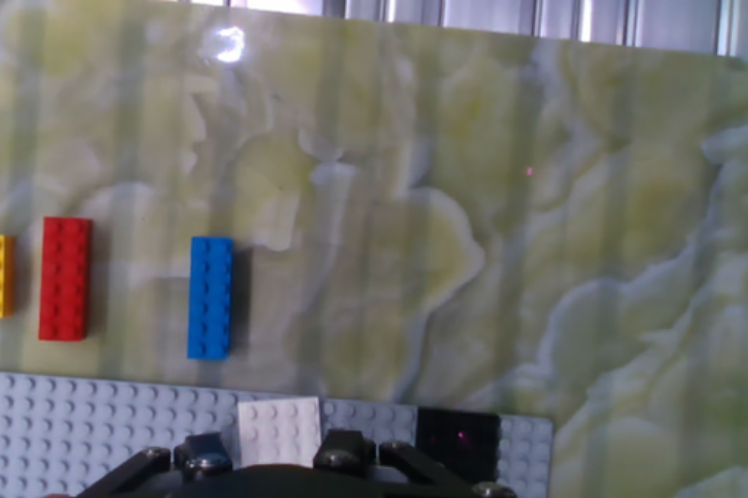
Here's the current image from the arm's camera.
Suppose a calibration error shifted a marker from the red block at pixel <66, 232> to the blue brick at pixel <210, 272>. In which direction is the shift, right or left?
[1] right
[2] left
1
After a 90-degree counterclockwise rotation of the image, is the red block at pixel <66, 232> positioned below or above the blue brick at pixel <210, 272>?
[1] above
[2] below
2
